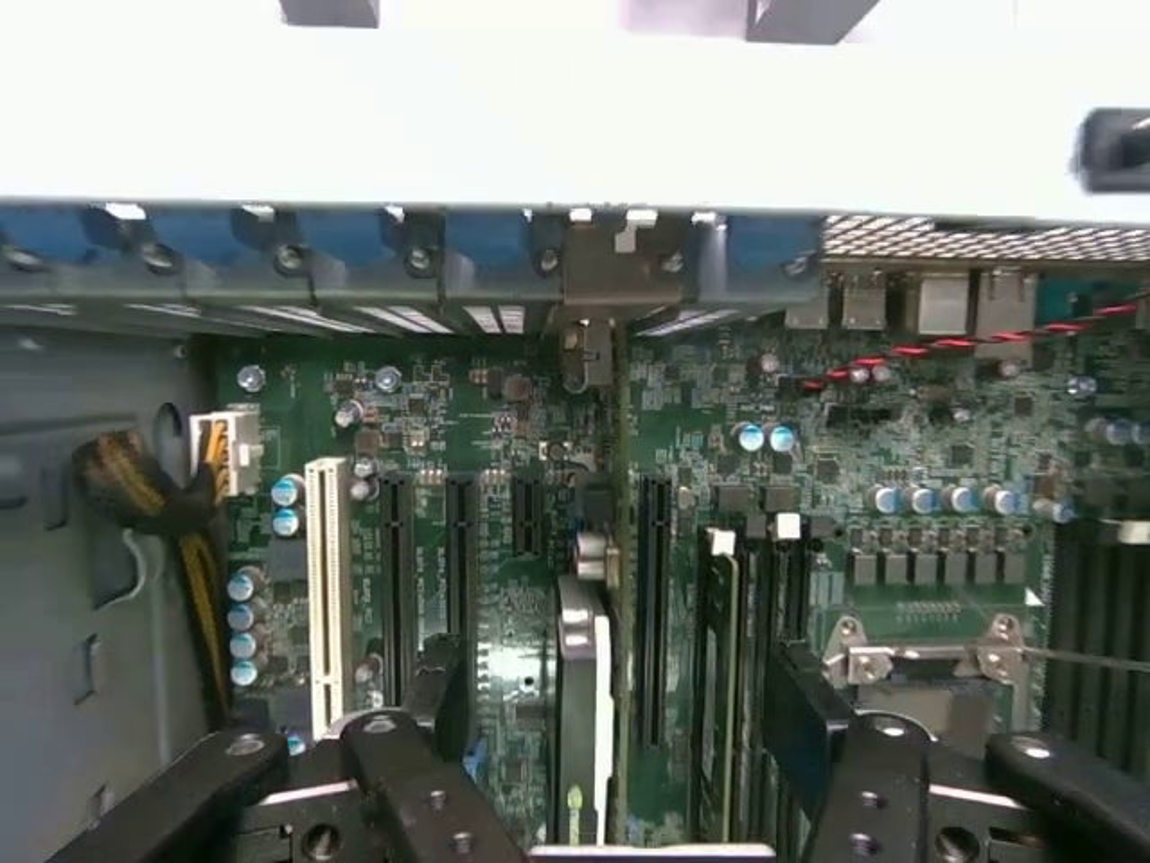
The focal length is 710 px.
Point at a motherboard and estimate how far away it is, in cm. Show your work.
Location: (712, 493)
Edge pixels: (229, 594), (1054, 543)
Size in the image = √((1054 - 229)² + (594 - 543)²) = 827 px
Real size ≈ 27.4 cm
Depth = focal length × real size / size in the image = 710 × 27.4 / 827 = 23.5 cm
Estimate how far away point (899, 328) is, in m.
0.221
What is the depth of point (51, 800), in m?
0.155
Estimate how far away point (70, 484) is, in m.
0.160
